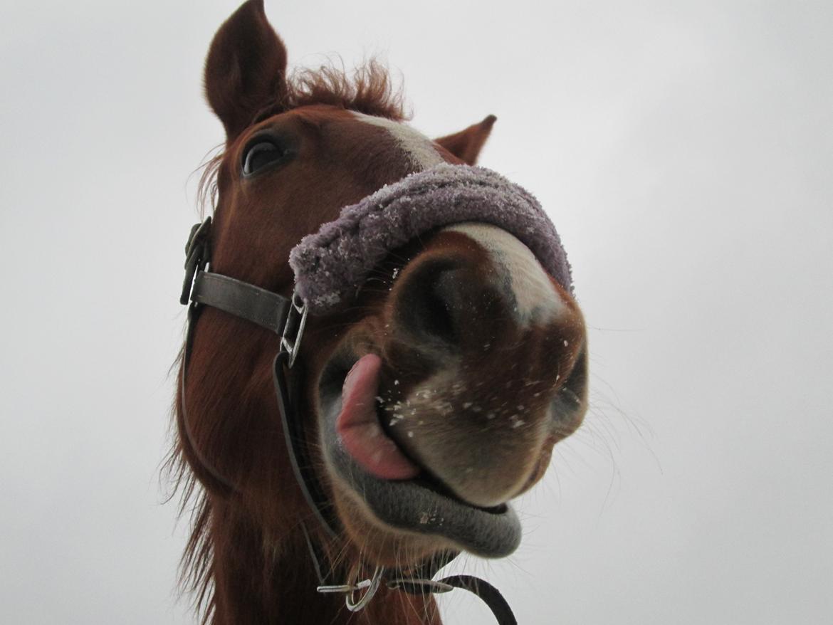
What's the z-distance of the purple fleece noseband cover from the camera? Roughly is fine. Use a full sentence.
The purple fleece noseband cover appears at a camera distance of 21 inches.
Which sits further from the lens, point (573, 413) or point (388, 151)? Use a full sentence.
Of point (388, 151) and point (573, 413), the camera is farther from point (388, 151).
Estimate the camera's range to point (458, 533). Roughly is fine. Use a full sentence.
The range from the camera to point (458, 533) is 19 inches.
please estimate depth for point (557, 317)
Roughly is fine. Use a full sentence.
The camera sees point (557, 317) at a depth of 18 inches.
